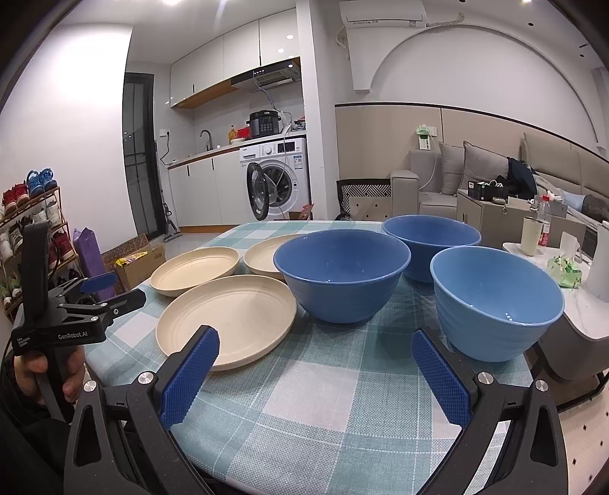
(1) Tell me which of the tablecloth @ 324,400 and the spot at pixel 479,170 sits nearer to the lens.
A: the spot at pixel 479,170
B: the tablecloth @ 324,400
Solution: B
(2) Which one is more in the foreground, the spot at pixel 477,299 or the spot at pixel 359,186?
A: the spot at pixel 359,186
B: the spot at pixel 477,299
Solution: B
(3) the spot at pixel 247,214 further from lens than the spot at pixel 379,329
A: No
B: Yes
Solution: B
